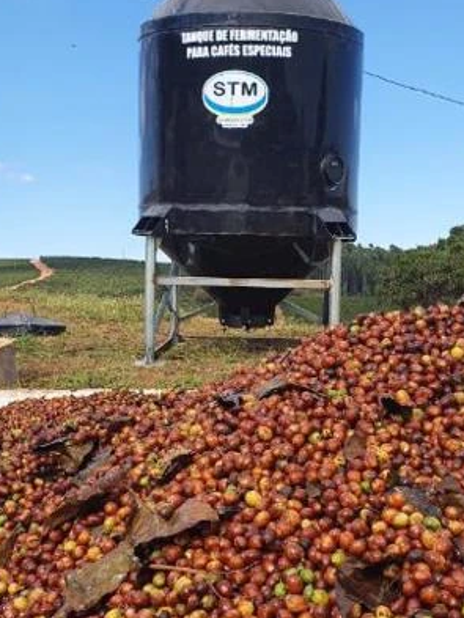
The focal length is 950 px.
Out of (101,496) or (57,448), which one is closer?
(101,496)

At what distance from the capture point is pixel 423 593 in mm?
3719

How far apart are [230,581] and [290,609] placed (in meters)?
0.38

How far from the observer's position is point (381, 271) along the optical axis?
49.7m

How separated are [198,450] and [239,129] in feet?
30.5

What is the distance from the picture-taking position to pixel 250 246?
14.5 m

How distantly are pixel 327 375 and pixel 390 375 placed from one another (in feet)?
1.48

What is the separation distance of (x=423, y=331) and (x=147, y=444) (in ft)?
6.83

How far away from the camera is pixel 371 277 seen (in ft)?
191

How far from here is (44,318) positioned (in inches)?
902

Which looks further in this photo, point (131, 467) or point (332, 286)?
point (332, 286)

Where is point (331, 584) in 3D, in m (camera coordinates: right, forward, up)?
(0.41, 3.92, -1.15)

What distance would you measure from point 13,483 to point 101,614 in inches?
86.1

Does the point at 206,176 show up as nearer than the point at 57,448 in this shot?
No

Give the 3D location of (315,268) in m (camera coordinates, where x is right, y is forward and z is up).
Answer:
(1.39, 15.93, 0.68)

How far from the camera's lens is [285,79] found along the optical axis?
13981 millimetres

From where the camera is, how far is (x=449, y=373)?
569 cm

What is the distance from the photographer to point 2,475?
21.2ft

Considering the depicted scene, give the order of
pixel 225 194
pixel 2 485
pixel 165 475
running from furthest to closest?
pixel 225 194, pixel 2 485, pixel 165 475

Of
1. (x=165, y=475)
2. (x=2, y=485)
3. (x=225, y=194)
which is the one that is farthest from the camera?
(x=225, y=194)

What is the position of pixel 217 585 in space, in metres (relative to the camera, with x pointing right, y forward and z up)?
(-0.06, 4.05, -1.19)

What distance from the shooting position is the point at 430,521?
4.14 m

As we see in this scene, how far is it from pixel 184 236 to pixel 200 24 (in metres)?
3.07
